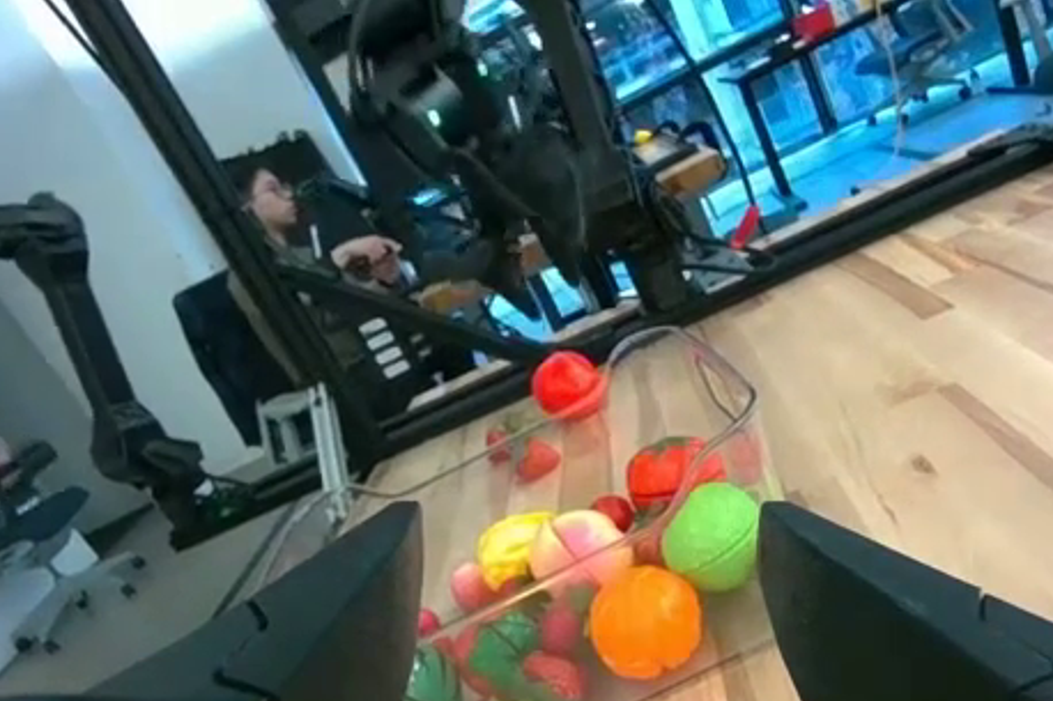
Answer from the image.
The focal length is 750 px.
The red tomato at <566, 378> appears at a camera distance of 66.1 cm.
Measured in 3D, the distance from the red tomato at <566, 378> to the yellow pepper at <504, 545> is 30.3 cm.
From the camera's viewpoint, the farther of the produce-filled tupperware at <601, 626> and the yellow pepper at <504, 545> is the yellow pepper.
In reality, the red tomato at <566, 378> is 6.4 cm wide.
